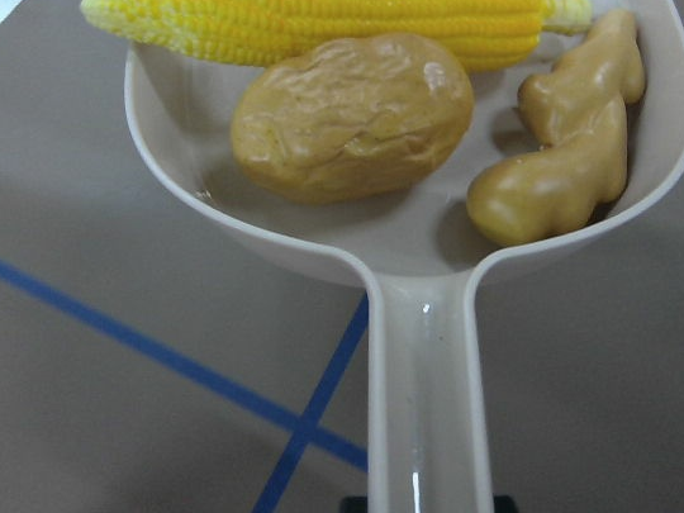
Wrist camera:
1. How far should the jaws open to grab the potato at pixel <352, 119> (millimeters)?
55 millimeters
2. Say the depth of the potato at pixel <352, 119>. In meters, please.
0.191 meters
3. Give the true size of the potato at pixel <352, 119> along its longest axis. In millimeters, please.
83 millimeters
